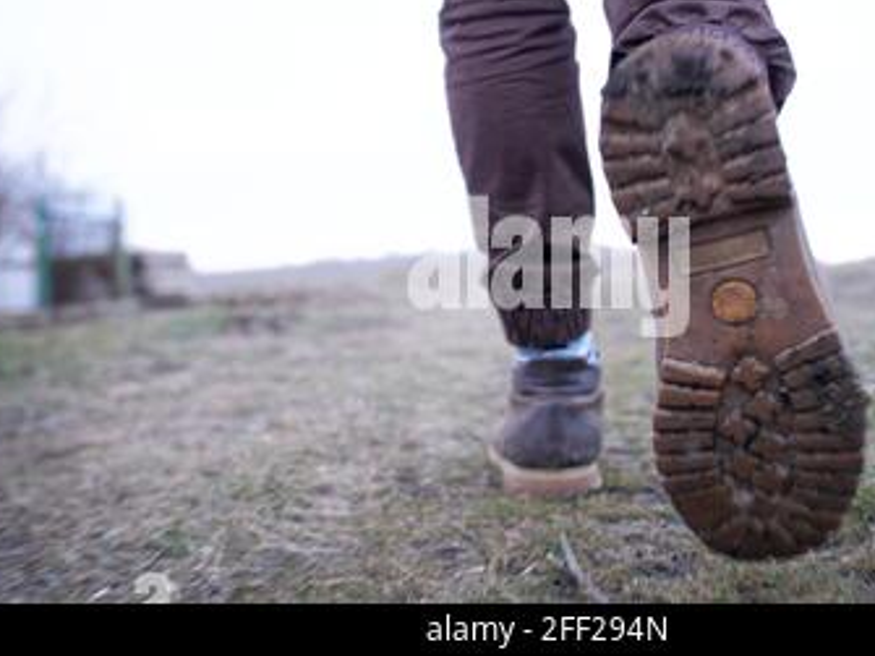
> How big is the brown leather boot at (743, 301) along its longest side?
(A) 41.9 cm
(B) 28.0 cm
B
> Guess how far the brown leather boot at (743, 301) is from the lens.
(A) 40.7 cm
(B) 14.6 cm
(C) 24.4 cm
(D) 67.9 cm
D
